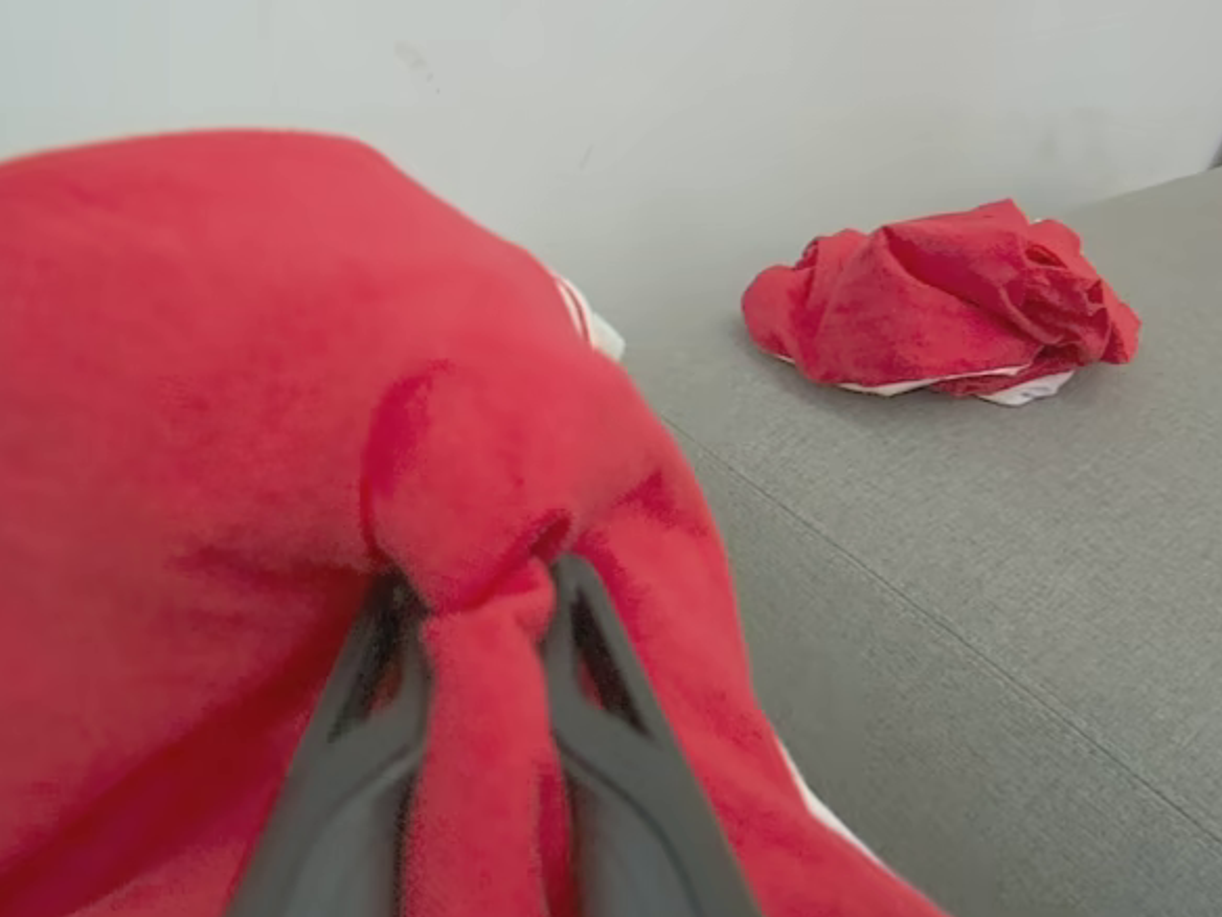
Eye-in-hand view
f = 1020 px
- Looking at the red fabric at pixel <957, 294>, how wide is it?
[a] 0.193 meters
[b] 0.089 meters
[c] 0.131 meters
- b
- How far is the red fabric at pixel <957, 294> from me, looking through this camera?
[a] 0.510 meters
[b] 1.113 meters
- a
